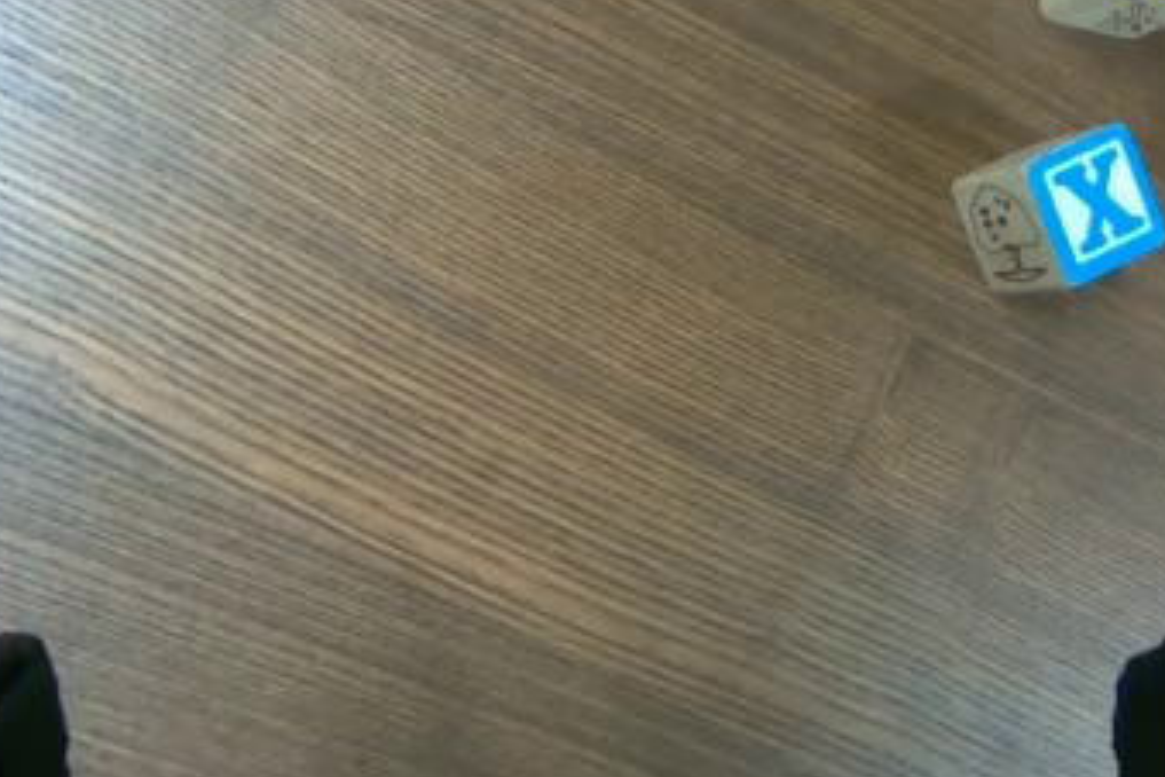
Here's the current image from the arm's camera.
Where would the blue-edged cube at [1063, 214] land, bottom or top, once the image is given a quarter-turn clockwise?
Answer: Bottom
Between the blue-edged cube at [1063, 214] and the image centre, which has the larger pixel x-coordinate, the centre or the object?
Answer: The object
